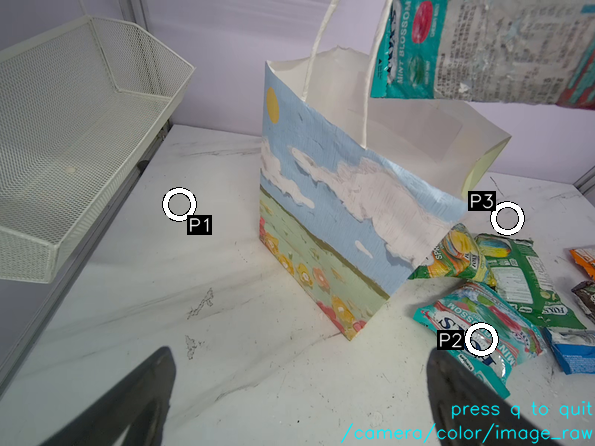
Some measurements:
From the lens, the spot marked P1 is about 18.2 inches away.
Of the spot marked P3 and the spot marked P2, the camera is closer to the spot marked P2.
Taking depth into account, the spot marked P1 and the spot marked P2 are 20.2 inches apart.
